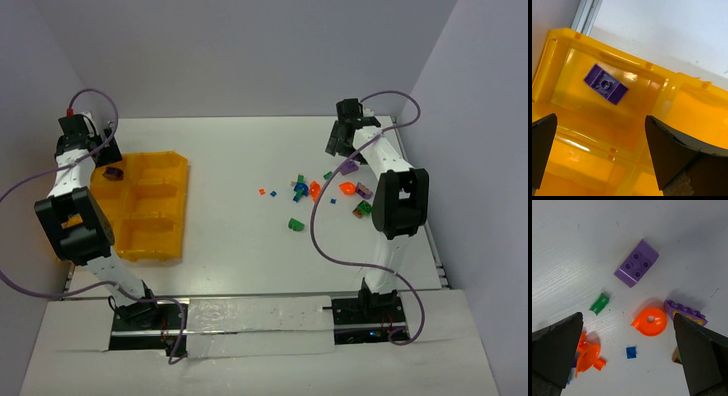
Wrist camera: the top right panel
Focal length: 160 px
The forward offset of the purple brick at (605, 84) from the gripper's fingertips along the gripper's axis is 77mm.
